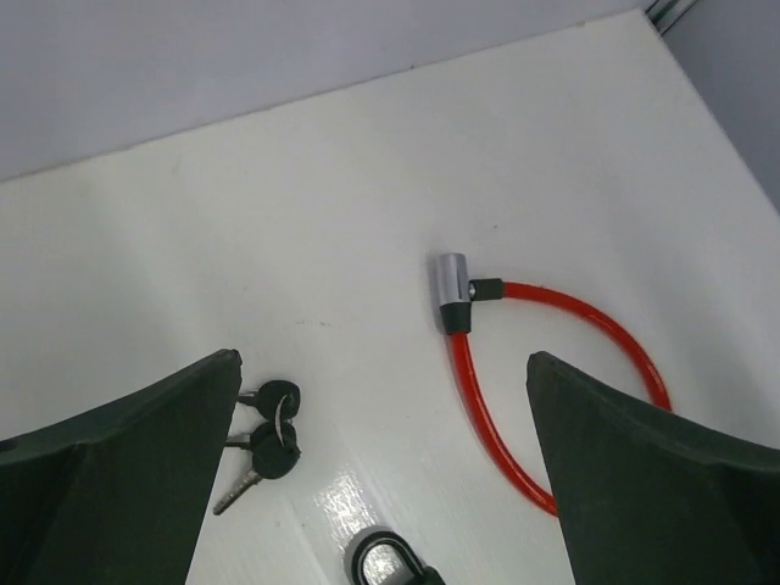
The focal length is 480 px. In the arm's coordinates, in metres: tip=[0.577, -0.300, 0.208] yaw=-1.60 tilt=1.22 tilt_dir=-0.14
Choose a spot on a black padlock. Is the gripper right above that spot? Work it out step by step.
Black padlock: at (385, 536)
Going straight down, the gripper lands at: (305, 412)
Offset right in the image ≈ 0.053 m
Offset up in the image ≈ -0.077 m
Image right, in the arm's axes = (cos(yaw), sin(yaw)) = (cos(-1.60), sin(-1.60)) = (-0.029, -1.000)
Image up, in the arm's axes = (-sin(yaw), cos(yaw)) = (1.000, -0.029)
Move = offset right · image right + offset up · image up = 0.053 · (-0.029, -1.000) + (-0.077) · (1.000, -0.029) = (-0.079, -0.051) m
Goal = tip + move = (0.577, -0.300) + (-0.079, -0.051) = (0.498, -0.351) m
Distance to move = √((-0.079)² + (-0.051)²) = 0.094 m
Lined up (within 0.02 m)? 0.094 ≥ 0.02, so no
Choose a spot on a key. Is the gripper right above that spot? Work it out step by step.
Key: at (274, 393)
Going straight down, the gripper lands at: (305, 412)
Offset right in the image ≈ -0.022 m
Offset up in the image ≈ 0.012 m
Image right, in the arm's axes = (cos(yaw), sin(yaw)) = (cos(-1.60), sin(-1.60)) = (-0.029, -1.000)
Image up, in the arm's axes = (-sin(yaw), cos(yaw)) = (1.000, -0.029)
Move = offset right · image right + offset up · image up = -0.022 · (-0.029, -1.000) + 0.012 · (1.000, -0.029) = (0.013, 0.022) m
Goal = tip + move = (0.577, -0.300) + (0.013, 0.022) = (0.590, -0.278) m
Distance to move = √(0.013² + 0.022²) = 0.026 m
Lined up (within 0.02 m)? 0.026 ≥ 0.02, so no
